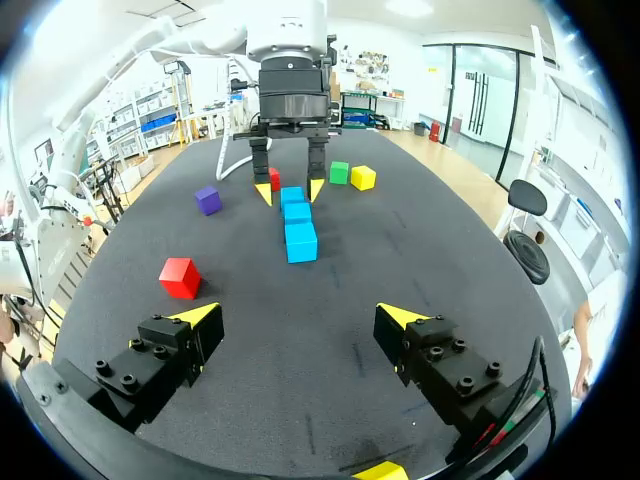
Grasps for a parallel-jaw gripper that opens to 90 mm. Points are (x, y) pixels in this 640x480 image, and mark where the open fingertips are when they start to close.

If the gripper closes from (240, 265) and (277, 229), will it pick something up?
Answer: No

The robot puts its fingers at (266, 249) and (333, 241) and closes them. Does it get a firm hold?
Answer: Yes

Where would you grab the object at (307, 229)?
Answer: [[277, 250], [323, 244]]

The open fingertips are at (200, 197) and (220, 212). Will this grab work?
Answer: Yes

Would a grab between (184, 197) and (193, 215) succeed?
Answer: No

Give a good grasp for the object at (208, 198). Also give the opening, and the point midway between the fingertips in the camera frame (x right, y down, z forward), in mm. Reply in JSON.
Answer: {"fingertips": [[187, 212], [231, 196]], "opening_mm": 76, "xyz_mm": [-150, -44, 303]}

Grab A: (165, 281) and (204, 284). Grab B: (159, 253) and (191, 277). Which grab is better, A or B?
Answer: A

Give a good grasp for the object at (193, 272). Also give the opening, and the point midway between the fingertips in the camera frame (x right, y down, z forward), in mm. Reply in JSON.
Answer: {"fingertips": [[171, 312], [193, 258]], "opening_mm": 72, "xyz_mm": [-128, 53, 190]}

